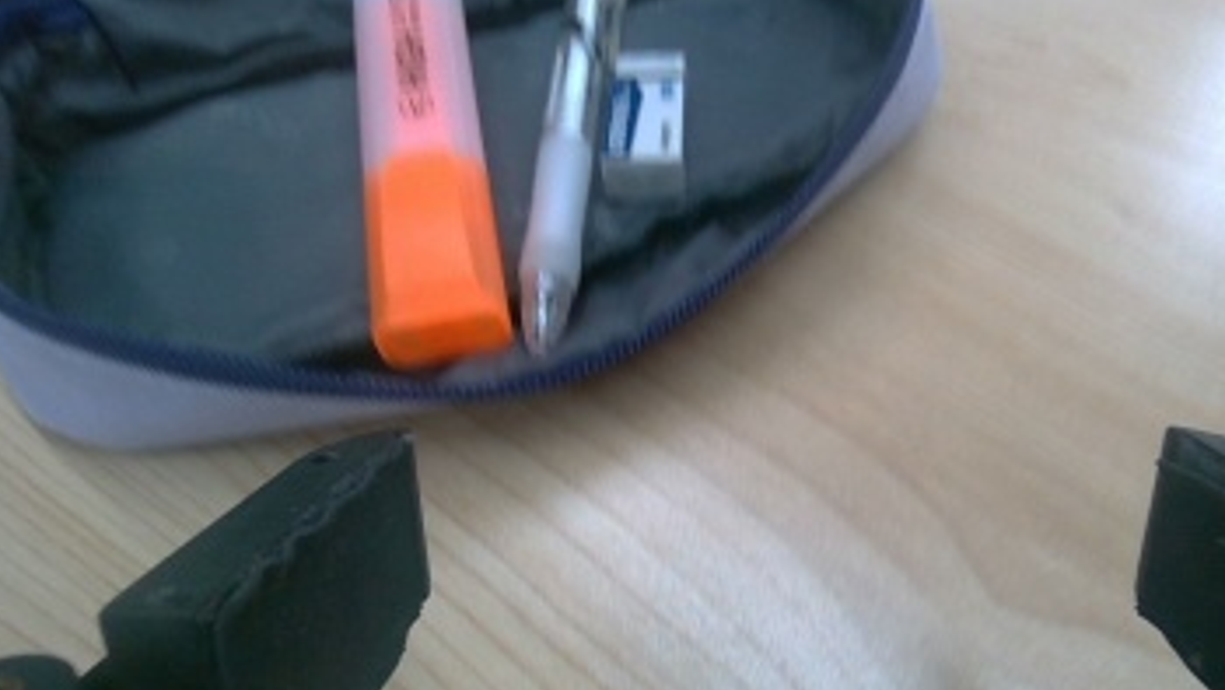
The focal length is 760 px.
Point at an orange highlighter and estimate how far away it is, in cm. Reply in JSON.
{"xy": [425, 183], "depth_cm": 14.9}
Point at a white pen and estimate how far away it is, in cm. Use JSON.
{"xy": [565, 183], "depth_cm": 16.0}
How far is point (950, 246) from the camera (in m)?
0.176
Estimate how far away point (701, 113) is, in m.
0.188
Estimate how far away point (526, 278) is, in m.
0.150
